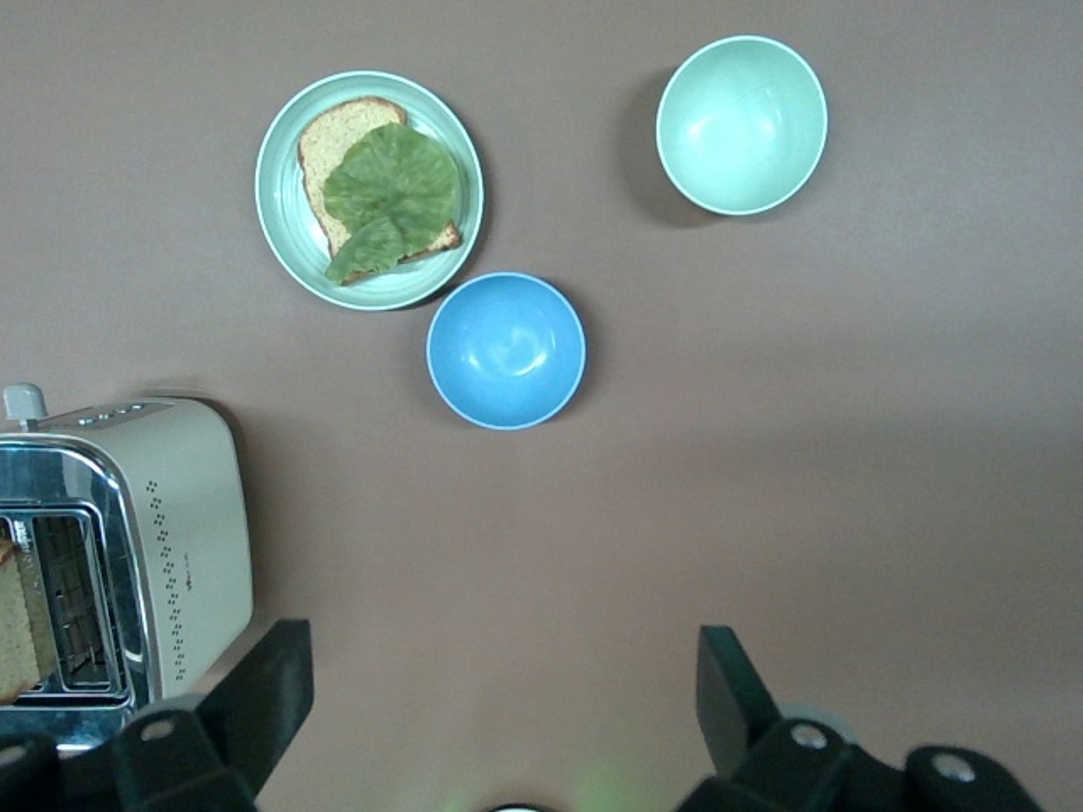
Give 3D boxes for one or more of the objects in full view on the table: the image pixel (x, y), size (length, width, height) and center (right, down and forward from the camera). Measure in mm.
mint green bowl: [742, 127]; [133, 133, 41]; [164, -231, 550] mm
mint green plate: [291, 232]; [196, 196, 21]; [-151, -187, 581] mm
blue bowl: [506, 349]; [133, 132, 44]; [-30, -50, 590] mm

